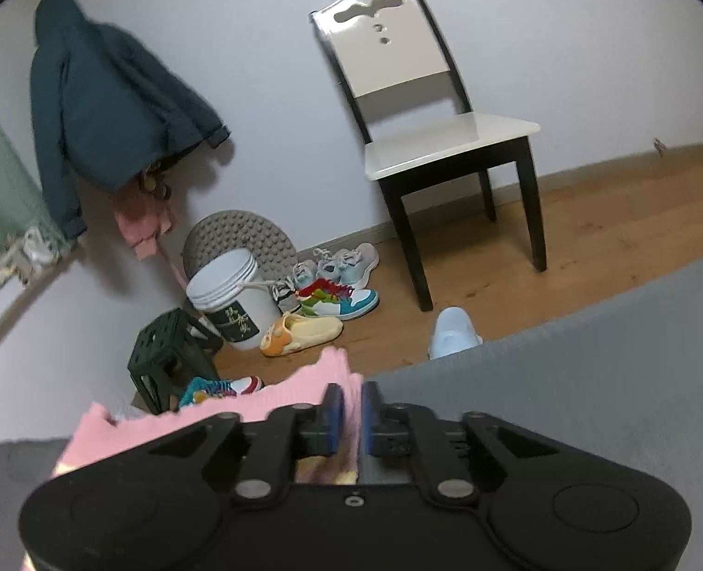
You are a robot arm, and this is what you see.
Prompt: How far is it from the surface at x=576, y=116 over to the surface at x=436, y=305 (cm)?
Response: 96.1

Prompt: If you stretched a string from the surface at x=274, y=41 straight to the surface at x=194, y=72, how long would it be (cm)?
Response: 29.9

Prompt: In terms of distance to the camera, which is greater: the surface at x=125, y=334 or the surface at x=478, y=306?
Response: surface at x=125, y=334

